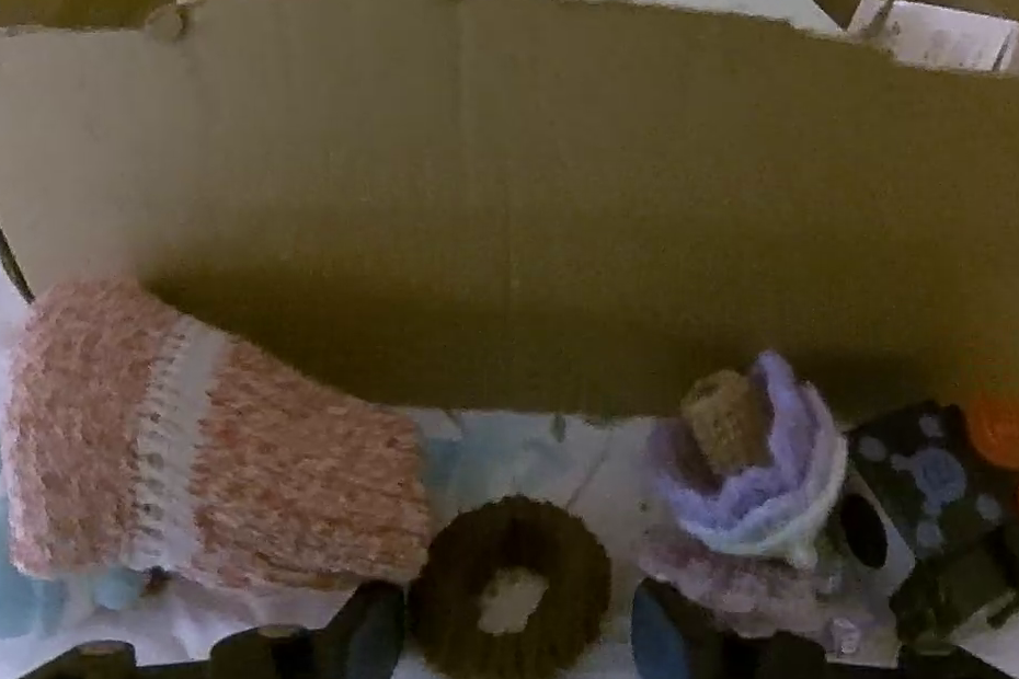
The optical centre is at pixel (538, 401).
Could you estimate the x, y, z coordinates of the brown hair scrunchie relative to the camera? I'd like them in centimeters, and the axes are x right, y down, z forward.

(-0.1, 2.7, 16.5)

